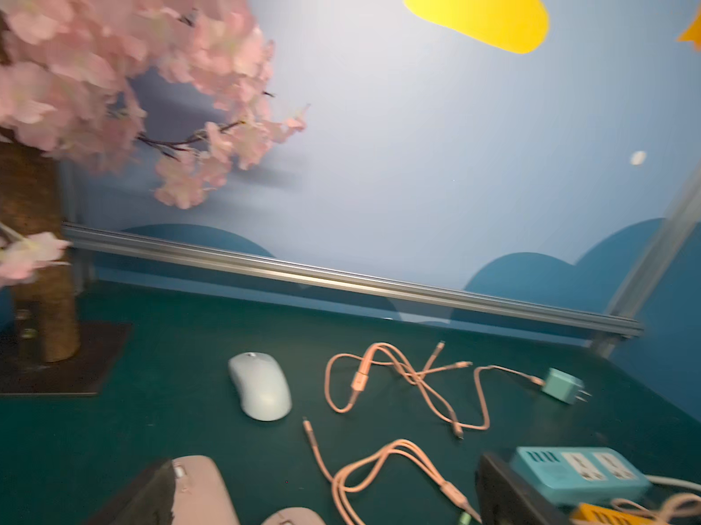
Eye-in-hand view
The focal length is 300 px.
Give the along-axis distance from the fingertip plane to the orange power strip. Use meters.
0.102

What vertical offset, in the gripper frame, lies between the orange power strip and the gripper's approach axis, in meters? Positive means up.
-0.223

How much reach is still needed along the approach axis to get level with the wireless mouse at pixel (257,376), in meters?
0.211

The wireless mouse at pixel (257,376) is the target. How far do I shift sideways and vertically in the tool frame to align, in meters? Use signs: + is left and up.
0.080, -0.160

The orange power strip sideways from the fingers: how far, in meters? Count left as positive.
-0.261

